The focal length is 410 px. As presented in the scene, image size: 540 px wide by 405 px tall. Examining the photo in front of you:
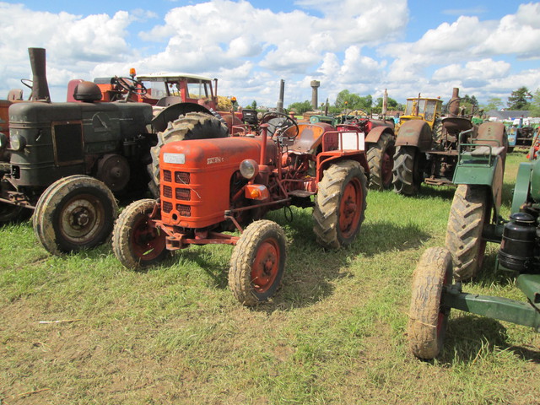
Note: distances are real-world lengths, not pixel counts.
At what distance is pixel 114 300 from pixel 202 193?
123cm

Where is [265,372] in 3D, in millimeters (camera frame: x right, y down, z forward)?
(-31, 1118, 2670)

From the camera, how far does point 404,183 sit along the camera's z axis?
25.6 feet

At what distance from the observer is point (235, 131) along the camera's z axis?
6.44 metres

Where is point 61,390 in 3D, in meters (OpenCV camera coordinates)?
(-1.30, 1.17, 2.52)

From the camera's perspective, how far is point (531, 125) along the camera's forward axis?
929 inches

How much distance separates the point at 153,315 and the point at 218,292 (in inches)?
25.6

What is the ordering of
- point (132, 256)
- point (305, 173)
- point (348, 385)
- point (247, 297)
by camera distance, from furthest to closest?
point (305, 173) → point (132, 256) → point (247, 297) → point (348, 385)

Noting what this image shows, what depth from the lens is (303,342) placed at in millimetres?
3002

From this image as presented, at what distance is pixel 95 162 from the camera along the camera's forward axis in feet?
19.8

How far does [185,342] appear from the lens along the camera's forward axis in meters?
2.98

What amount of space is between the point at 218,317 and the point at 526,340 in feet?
7.75

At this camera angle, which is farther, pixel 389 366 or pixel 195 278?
pixel 195 278

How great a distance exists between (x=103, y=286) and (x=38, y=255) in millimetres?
1258

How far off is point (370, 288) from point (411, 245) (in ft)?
5.08

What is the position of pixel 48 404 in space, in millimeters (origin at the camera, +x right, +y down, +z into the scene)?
(-1310, 1195, 2400)

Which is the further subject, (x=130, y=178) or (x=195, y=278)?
(x=130, y=178)

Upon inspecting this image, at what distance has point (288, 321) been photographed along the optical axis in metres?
3.33

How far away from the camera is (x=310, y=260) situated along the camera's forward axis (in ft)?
15.1

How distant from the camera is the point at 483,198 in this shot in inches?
141

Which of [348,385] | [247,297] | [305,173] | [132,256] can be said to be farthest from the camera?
[305,173]

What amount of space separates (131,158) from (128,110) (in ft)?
2.45

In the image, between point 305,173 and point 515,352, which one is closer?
point 515,352
